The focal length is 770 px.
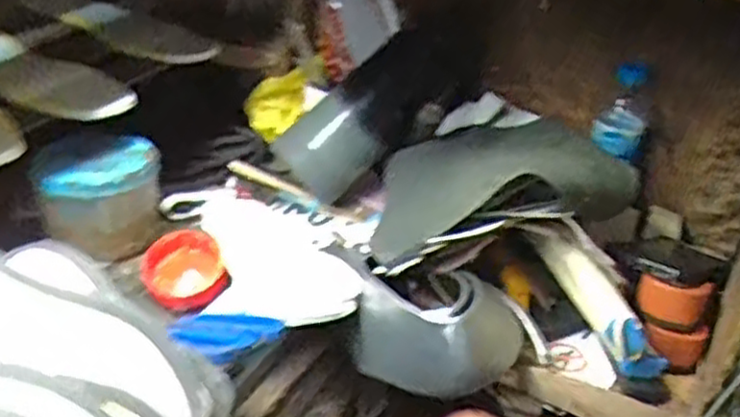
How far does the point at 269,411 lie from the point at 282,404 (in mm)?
15

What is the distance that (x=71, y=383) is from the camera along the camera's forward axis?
1.353ft

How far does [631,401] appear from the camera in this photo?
1.959 feet

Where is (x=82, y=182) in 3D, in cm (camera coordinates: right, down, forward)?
(-23.7, -2.2, 63.4)

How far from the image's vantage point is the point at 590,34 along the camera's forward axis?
0.688m

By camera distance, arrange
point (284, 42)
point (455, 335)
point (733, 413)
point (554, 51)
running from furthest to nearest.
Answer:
point (284, 42), point (554, 51), point (733, 413), point (455, 335)

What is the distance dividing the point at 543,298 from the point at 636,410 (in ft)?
0.449

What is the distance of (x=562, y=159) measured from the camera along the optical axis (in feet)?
2.105

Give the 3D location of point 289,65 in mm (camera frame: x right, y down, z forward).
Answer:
(-91, -162, 875)

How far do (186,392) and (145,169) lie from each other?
295 mm

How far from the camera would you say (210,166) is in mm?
884

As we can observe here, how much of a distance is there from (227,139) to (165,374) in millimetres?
473

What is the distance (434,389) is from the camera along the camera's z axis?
578 millimetres

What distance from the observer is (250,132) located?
2.834 ft

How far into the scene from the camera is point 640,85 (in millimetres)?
740

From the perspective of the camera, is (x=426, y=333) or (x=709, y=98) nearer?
(x=426, y=333)

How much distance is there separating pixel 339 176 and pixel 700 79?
1.120ft

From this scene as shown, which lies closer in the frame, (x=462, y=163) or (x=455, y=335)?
(x=455, y=335)

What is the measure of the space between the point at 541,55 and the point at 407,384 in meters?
0.390

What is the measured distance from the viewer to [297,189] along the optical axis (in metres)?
0.829

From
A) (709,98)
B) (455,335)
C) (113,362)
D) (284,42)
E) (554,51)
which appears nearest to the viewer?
(113,362)

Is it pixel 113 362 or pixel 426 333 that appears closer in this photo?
pixel 113 362

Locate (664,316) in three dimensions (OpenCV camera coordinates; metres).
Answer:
(0.249, 0.091, 0.650)
